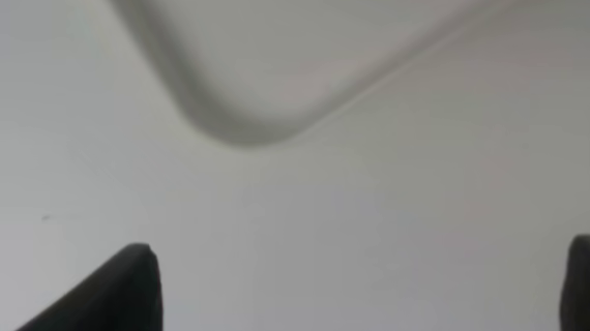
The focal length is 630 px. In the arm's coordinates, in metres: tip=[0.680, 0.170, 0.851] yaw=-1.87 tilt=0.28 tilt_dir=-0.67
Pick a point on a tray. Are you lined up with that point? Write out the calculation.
Tray: at (304, 21)
Spot straight below the gripper: (316, 157)
Offset right in the image: about -0.003 m
Offset up in the image: about 0.048 m
Image right, in the arm's axes = (cos(yaw), sin(yaw)) = (cos(-1.87), sin(-1.87)) = (-0.295, -0.956)
Image up, in the arm's axes = (-sin(yaw), cos(yaw)) = (0.956, -0.295)
Move = offset right * image right + offset up * image up = -0.003 * (-0.295, -0.956) + 0.048 * (0.956, -0.295) = (0.047, -0.011) m
New position = tip + move = (0.680, 0.170) + (0.047, -0.011) = (0.727, 0.159) m
Length of the move = sqrt(0.047^2 + (-0.011)^2) = 0.048 m
Lined up (within 0.02 m)? 0.048 >= 0.02, so no
